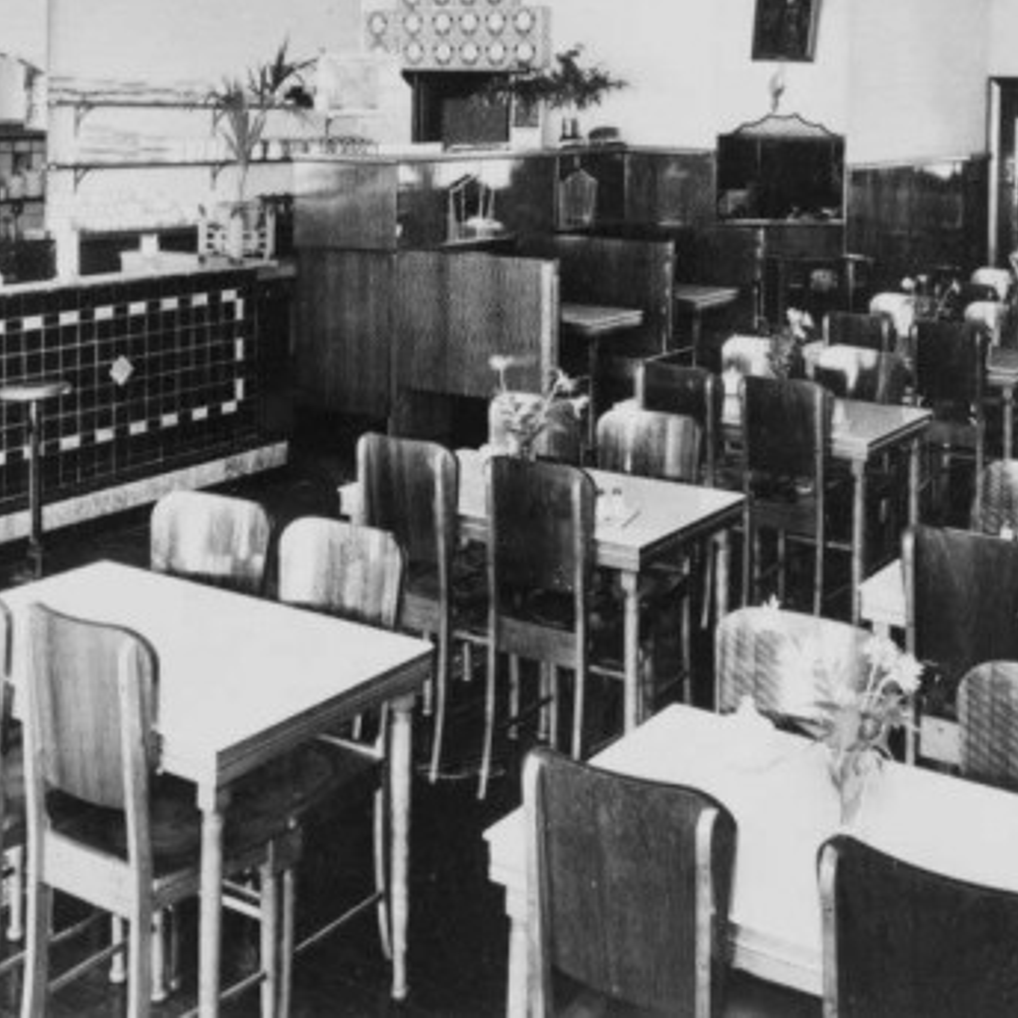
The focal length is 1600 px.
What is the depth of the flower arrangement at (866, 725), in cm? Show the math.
Opposite edges: (919, 663), (838, 806)
True size ≈ 28.7 cm
Apparent size = √((919 - 838)² + (806 - 663)²) = 164 px
Depth = focal length × true size / apparent size = 1600 × 28.7 / 164 = 280.0 cm
